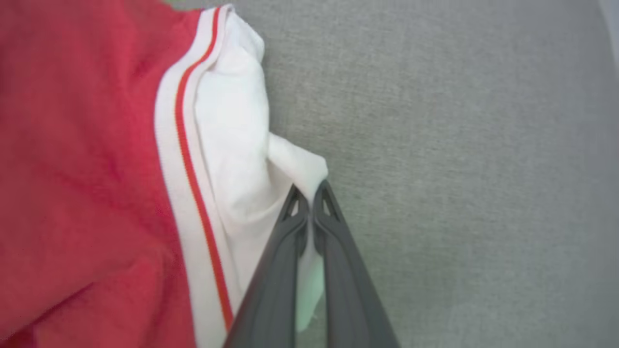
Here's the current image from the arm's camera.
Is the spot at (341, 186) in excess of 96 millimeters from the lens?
Yes.

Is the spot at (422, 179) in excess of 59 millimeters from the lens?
Yes.

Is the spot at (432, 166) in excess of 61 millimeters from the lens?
Yes.

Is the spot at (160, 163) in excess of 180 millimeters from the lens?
No.

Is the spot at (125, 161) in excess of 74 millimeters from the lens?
Yes.

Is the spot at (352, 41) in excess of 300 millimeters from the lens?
No.

